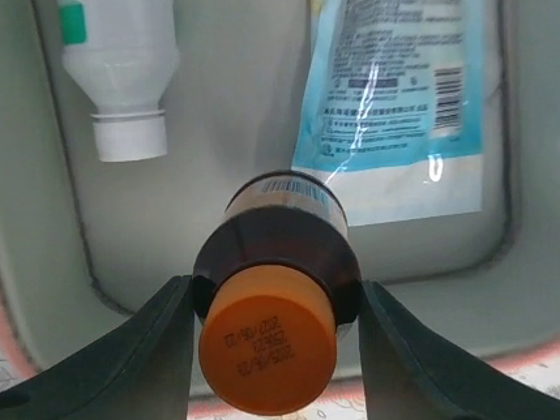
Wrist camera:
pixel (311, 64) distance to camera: 24 centimeters
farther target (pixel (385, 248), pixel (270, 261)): pixel (385, 248)
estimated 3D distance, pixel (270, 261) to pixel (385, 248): 16 centimeters
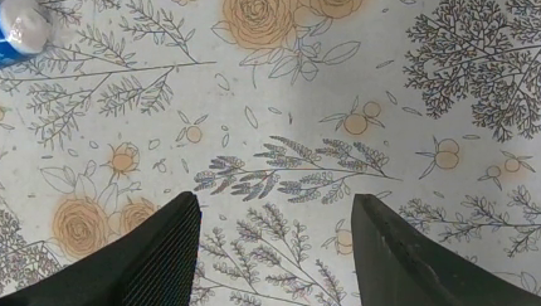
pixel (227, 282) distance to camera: 31 centimeters
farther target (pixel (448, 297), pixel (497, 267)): pixel (497, 267)
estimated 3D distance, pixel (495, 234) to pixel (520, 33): 10 centimeters
